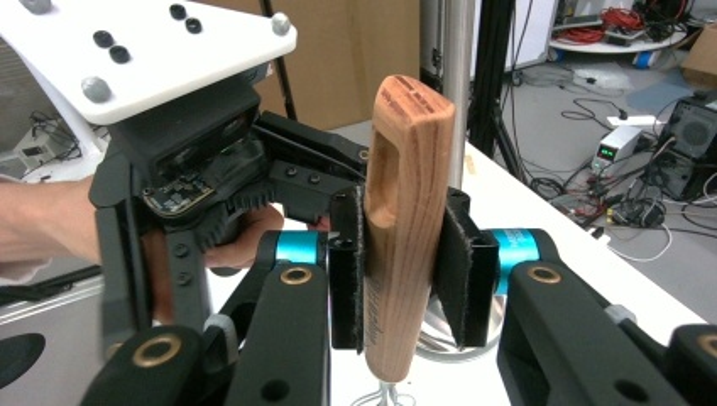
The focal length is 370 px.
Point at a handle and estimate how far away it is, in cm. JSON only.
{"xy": [405, 170], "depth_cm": 7.6}
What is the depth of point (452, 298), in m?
0.085
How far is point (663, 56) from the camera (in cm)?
234.5
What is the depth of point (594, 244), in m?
0.486
